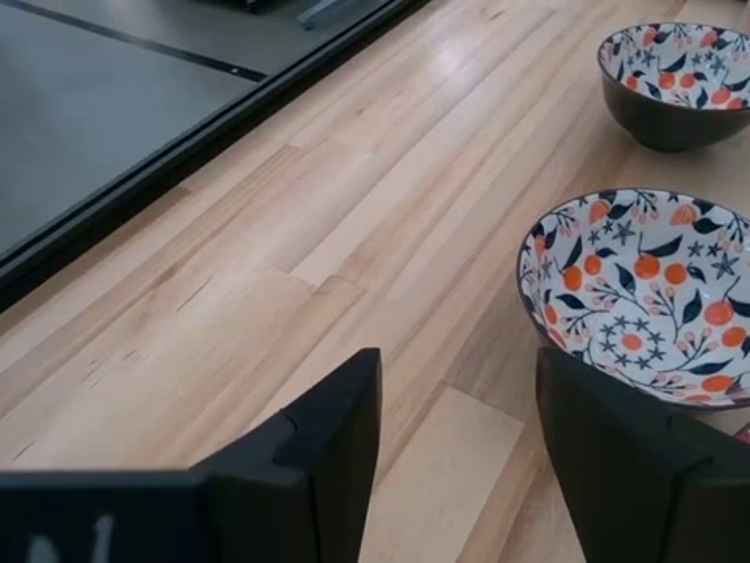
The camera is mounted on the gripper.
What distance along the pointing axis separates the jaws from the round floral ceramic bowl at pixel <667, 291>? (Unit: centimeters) About 14.6 cm.
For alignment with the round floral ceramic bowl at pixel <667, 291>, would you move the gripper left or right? Right.
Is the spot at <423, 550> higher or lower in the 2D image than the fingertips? Lower.
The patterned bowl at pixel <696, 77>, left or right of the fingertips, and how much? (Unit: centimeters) 19.8 cm to the right.
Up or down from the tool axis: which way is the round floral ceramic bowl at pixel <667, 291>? Down.
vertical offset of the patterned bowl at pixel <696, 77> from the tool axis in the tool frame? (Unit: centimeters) 7.4 cm up.
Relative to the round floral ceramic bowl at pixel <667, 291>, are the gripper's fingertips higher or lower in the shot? Lower.
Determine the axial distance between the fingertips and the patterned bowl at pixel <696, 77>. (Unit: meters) About 0.311 m.
